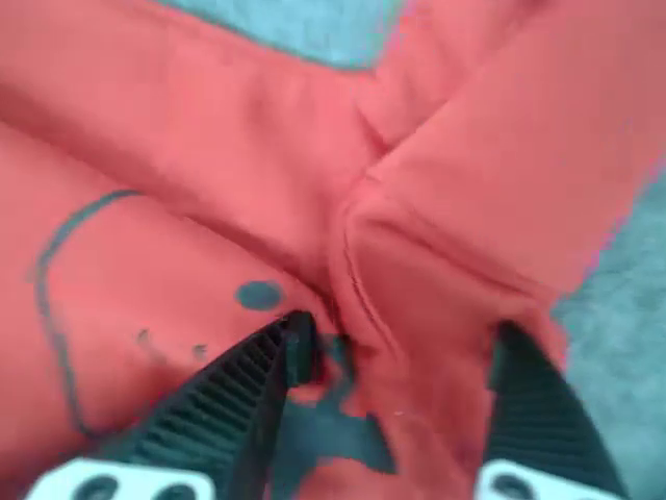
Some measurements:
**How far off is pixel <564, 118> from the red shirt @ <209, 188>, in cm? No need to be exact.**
9cm

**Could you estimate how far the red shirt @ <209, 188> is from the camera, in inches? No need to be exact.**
5in

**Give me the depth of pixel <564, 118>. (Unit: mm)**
112mm

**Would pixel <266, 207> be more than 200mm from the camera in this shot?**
no

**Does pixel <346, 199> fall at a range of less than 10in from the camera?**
yes

